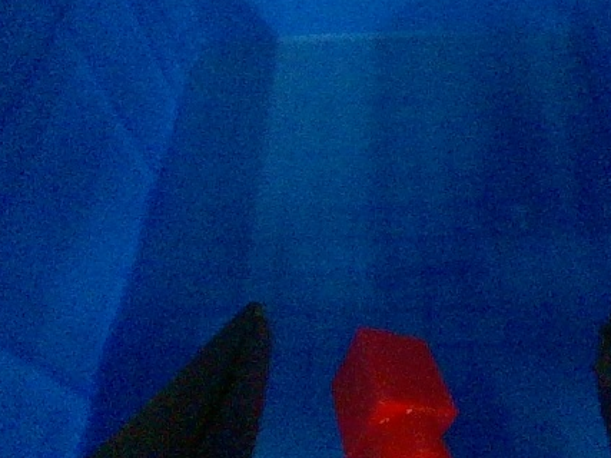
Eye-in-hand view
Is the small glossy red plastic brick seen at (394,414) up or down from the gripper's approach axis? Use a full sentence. For pointing at the small glossy red plastic brick seen at (394,414), the required vertical shift in the gripper's own frame is down.
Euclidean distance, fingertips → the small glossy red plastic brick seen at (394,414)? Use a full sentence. The straight-line distance between the gripper tips and the small glossy red plastic brick seen at (394,414) is 13.0 centimeters.
